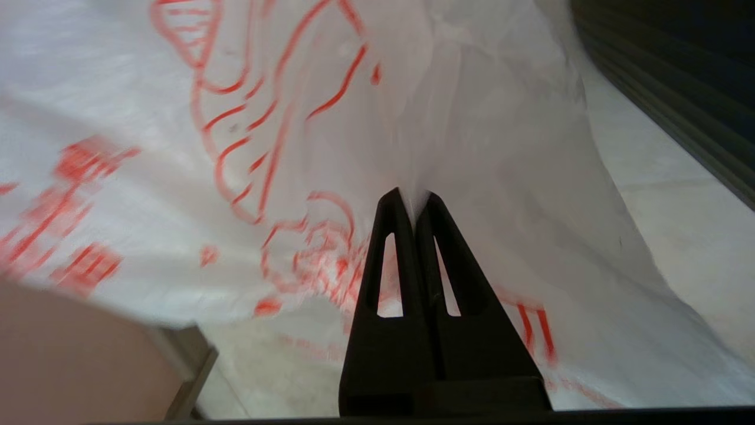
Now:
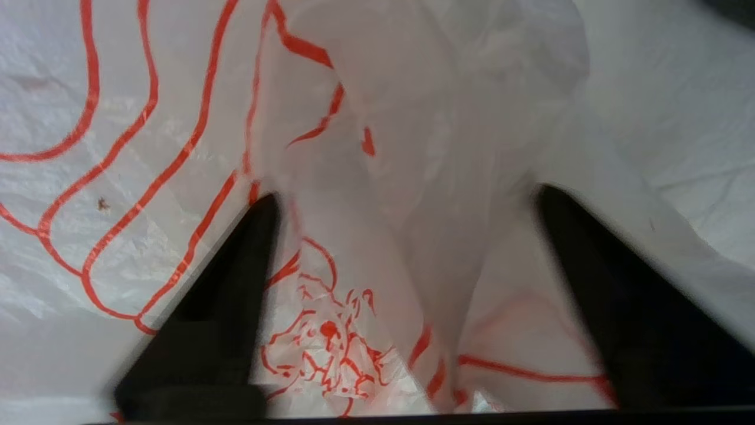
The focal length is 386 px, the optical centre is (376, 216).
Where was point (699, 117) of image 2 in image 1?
[618, 148]
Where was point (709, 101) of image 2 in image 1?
[624, 138]
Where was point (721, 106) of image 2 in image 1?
[631, 143]
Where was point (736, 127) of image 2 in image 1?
[643, 160]
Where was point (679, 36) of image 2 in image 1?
[602, 94]
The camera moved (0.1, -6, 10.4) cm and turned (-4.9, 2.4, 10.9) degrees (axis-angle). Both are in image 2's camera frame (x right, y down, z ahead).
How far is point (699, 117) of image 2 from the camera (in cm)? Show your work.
In image 1: (618, 148)
Lens distortion: small
Without the rotation = (618, 148) rotated by (4.9, -2.4, -10.9) degrees = (581, 72)
Shift in x = 581 - 699 = -118 px
Pixels from centre = 581 - 376 = 205 px
Depth = (focal length * move right - pixels from centre * move ahead) / shift = (386 * 0.1 - 205 * 10.4) / (-118) = (38.6 - 2132) / (-118) = -2093.4 / (-118) = 17.7 cm
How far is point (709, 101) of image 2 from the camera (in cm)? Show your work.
In image 1: (624, 138)
Lens distortion: small
Without the rotation = (624, 138) rotated by (4.9, -2.4, -10.9) degrees = (586, 61)
Shift in x = 586 - 709 = -123 px
Pixels from centre = 586 - 376 = 210 px
Depth = (focal length * move right - pixels from centre * move ahead) / shift = (386 * 0.1 - 210 * 10.4) / (-123) = (38.6 - 2184) / (-123) = -2145.4 / (-123) = 17.4 cm
